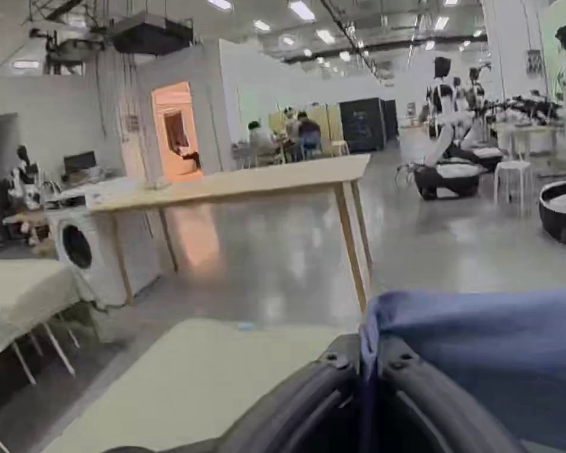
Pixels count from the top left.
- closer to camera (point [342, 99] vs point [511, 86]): point [511, 86]
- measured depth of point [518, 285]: 156 centimeters
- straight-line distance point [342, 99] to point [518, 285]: 680 centimeters
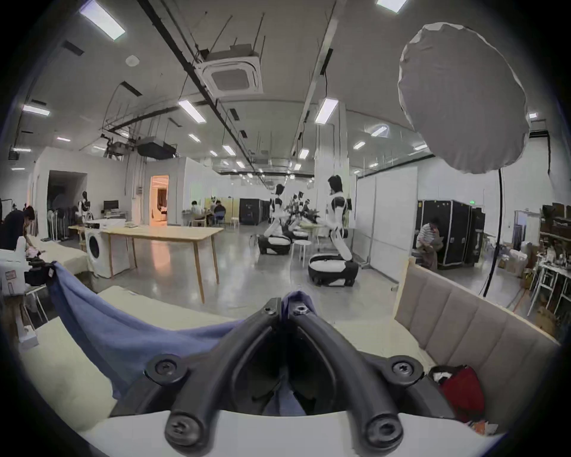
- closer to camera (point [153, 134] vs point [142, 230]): point [142, 230]
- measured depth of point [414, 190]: 189 centimeters
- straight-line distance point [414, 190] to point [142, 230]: 372 centimeters
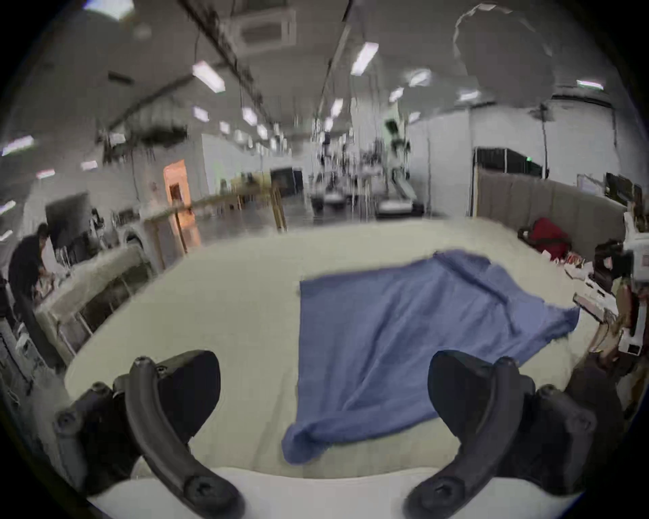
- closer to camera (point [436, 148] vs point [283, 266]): point [283, 266]
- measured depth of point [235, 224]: 455 centimeters
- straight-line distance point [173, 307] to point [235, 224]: 459 centimeters
